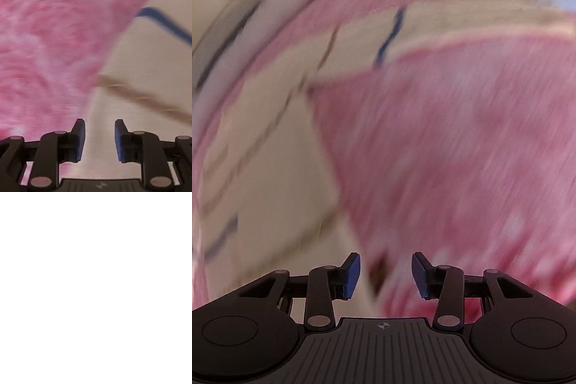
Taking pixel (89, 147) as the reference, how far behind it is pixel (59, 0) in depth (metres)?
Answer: 0.049 m
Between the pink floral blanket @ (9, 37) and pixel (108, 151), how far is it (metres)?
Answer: 0.186 m
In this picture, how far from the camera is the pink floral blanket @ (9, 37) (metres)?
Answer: 0.239 m
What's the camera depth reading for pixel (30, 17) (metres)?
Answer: 0.249 m
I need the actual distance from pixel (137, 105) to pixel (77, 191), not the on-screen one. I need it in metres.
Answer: 0.173 m
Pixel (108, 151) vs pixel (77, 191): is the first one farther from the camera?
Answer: yes
